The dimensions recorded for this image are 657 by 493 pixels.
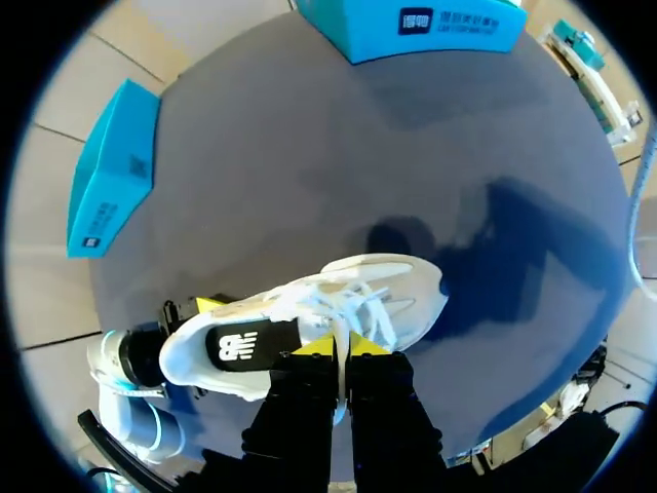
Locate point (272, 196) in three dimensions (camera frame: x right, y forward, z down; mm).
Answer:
(-84, 243, -67)

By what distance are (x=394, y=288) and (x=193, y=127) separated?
0.406 m

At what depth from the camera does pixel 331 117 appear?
23.5cm

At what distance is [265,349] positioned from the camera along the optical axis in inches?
7.92

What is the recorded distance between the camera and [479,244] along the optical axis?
0.696 ft

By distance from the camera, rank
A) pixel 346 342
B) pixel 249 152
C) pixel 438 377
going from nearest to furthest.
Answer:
pixel 346 342, pixel 438 377, pixel 249 152

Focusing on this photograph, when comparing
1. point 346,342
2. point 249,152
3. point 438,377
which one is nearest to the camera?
point 346,342

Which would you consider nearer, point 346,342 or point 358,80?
point 346,342

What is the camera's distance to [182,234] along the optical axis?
10.33 inches

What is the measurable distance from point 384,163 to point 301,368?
219 mm

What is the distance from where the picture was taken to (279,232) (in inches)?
9.49

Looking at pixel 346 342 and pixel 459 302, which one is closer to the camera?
pixel 346 342

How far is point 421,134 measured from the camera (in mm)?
221

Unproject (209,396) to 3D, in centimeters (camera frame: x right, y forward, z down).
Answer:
(-22.9, 25.7, 24.8)

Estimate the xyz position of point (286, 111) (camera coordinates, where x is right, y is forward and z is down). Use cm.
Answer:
(-7.6, 24.3, -19.3)

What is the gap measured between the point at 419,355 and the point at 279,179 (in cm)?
26.6

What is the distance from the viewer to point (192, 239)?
0.259 metres

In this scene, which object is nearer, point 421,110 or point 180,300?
point 421,110

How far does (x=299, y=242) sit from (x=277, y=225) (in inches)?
1.34

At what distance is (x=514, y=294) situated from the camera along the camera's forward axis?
8.03 inches

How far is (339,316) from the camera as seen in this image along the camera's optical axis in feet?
0.381

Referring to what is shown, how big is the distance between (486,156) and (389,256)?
0.186 metres

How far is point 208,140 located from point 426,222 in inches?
13.28
